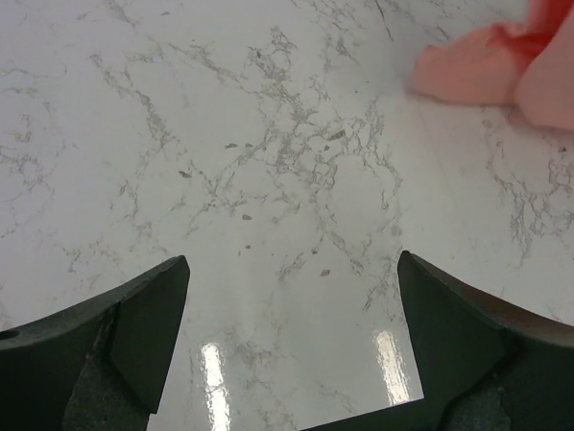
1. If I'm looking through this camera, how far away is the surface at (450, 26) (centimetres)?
About 51.9 cm.
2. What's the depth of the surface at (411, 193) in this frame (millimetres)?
Roughly 428 mm.
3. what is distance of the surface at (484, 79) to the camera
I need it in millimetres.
433 mm or so.
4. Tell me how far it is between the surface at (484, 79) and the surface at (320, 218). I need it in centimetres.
Best guess: 25.5 cm.
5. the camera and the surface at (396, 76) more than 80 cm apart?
No
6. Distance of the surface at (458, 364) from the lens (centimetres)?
Somewhere near 9.4 cm.
